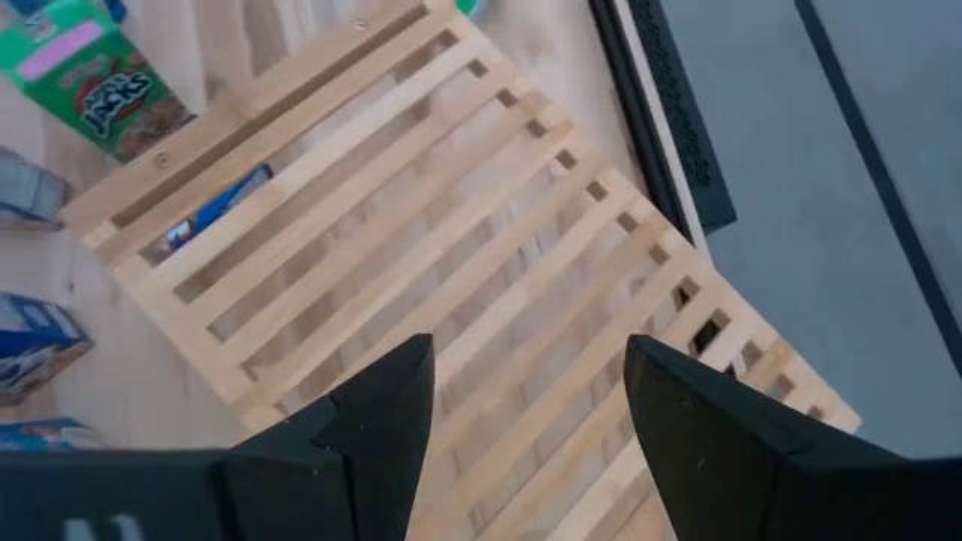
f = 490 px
Input: Is it an upward or downward move in the gripper's image to point at the green cereal box at [75, 65]?
Output: Needs to go up.
Input: Which way to the green cereal box at [75, 65] from the tool tip, left or right?
Output: I'd say left.
Input: What forward distance along the tool axis separates the fingertips from the green cereal box at [75, 65]?
Output: About 252 millimeters, forward only.
